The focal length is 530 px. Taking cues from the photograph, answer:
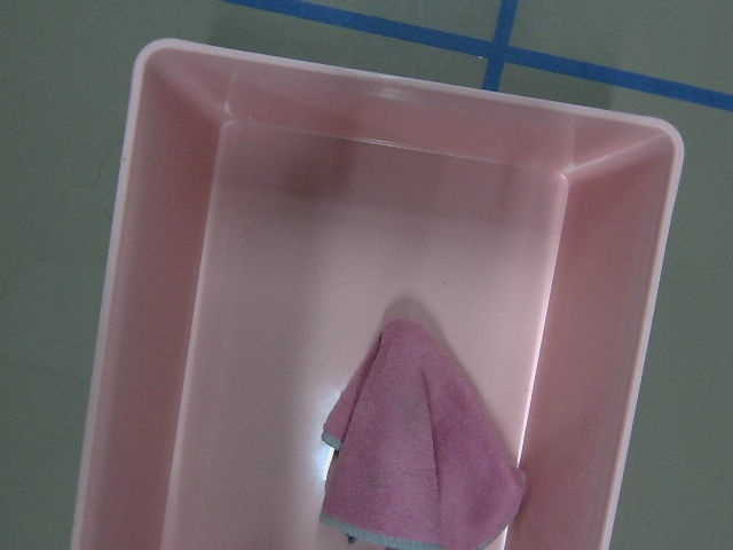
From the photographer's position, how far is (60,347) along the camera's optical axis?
0.339 m

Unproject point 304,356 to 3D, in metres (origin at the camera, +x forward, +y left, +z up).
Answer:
(0.338, 0.041, -0.053)

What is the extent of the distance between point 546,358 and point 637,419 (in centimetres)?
7.8

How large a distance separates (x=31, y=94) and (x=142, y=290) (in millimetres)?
170

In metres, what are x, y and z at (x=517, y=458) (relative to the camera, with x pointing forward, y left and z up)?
(0.348, -0.098, -0.122)

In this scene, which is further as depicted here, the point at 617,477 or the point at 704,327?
the point at 704,327

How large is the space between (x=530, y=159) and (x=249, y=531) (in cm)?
29.5

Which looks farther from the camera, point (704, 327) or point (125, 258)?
point (704, 327)

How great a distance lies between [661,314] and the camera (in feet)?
1.118

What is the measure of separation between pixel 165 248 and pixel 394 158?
0.146 metres

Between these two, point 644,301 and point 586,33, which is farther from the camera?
point 586,33

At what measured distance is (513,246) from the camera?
0.335 meters

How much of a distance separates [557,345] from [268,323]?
179 mm

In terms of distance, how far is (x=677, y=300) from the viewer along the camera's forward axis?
1.115ft

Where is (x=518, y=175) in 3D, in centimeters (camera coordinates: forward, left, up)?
(33.2, -9.4, 6.1)

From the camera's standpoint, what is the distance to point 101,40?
1.076ft

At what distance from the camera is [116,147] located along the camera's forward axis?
33.2 centimetres

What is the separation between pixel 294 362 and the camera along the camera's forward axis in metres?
0.338

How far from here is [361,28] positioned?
32.8 centimetres

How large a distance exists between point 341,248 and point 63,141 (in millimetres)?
187

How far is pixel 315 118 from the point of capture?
0.988 ft
